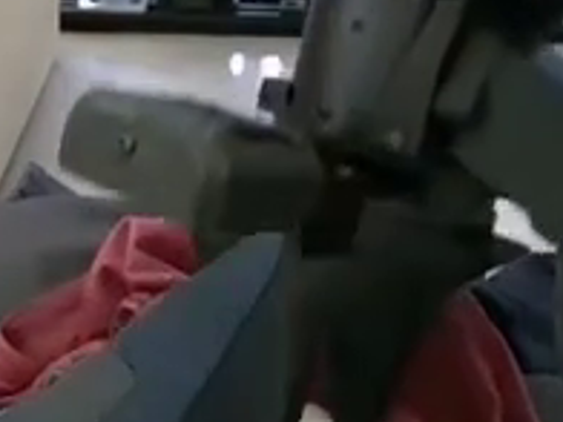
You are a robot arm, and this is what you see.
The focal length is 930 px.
What's the camera-distance offset of the spot at pixel <489, 354> beyond the spot at pixel <334, 202>? Give it in centimetres.

Close to 9.7 cm.

How far away from the viewer does the spot at pixel <285, 142> sit? Give it in centimetres.

Somewhere near 21.0 cm.

Who's closer to the camera, the spot at pixel <469, 4> or the spot at pixel <67, 297>?

The spot at pixel <469, 4> is closest.

Compute the depth of the spot at pixel <354, 185> in camera coordinates. Give it in centimetres.

Depth: 22.9 cm.

What depth would a depth sensor at the camera report for the spot at pixel <150, 173>? Give it in centimetres.

Its depth is about 20.6 cm.

